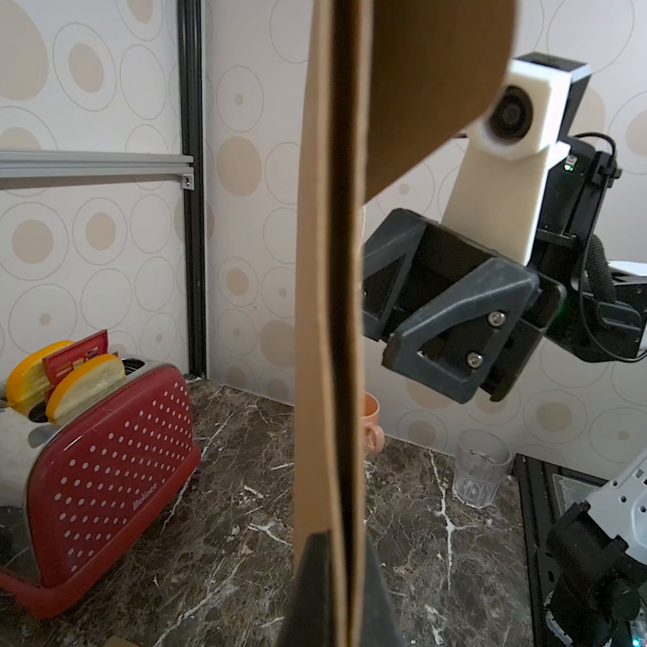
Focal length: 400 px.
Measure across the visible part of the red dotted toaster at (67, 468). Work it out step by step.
Real size ≈ 21.3 cm
Edge pixels: (6, 409), (139, 537)
Apparent size = sqrt((139 - 6)^2 + (537 - 409)^2) = 185 px
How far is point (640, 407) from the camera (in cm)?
67.8
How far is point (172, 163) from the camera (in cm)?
75.9
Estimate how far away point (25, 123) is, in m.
0.536
